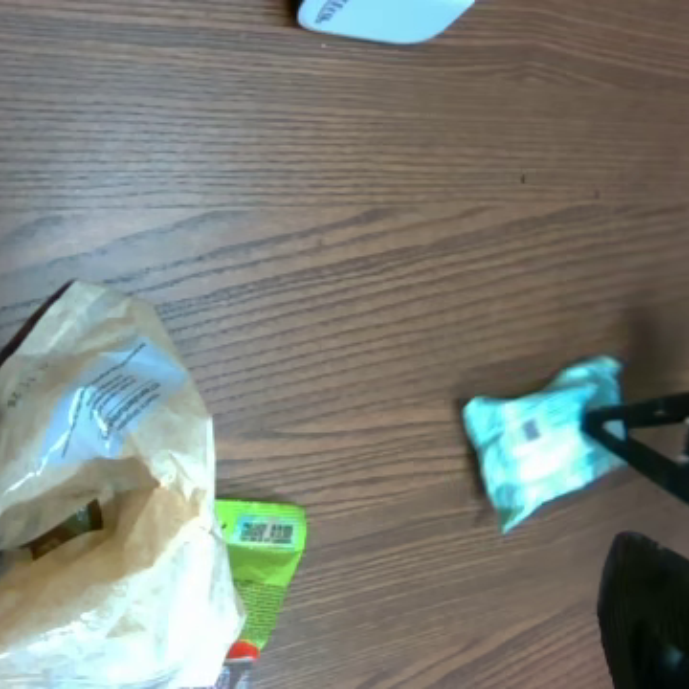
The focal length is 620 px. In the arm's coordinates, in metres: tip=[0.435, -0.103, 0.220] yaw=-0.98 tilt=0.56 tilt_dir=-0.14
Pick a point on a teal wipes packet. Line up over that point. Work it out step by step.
Teal wipes packet: at (542, 460)
Going straight down, the gripper lands at: (102, 414)
Offset right in the image ≈ 0.277 m
Offset up in the image ≈ -0.050 m
Image right, in the arm's axes = (cos(yaw), sin(yaw)) = (cos(-0.98), sin(-0.98)) = (0.557, -0.830)
Image up, in the arm's axes = (-sin(yaw), cos(yaw)) = (0.830, 0.557)
Move = offset right · image right + offset up · image up = 0.277 · (0.557, -0.830) + (-0.050) · (0.830, 0.557) = (0.113, -0.258) m
New position = tip + move = (0.435, -0.103) + (0.113, -0.258) = (0.548, -0.361) m
Distance to move = √(0.113² + (-0.258)²) = 0.282 m
Lined up already (within 0.02 m)? 0.282 ≥ 0.02, so no
